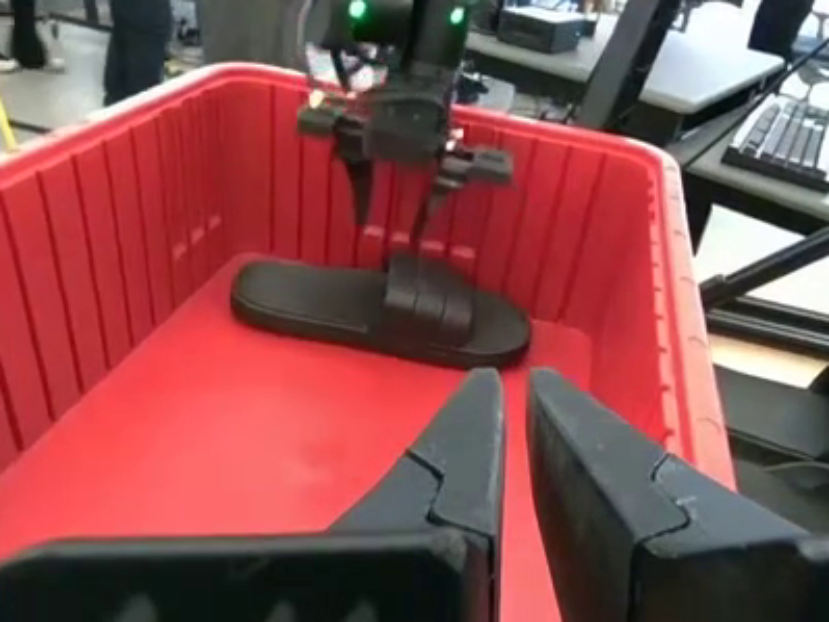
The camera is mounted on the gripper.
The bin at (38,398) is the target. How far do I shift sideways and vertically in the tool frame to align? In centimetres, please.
left by 28.7 cm, down by 17.5 cm
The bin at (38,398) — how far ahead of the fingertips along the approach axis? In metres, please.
approximately 0.292 m
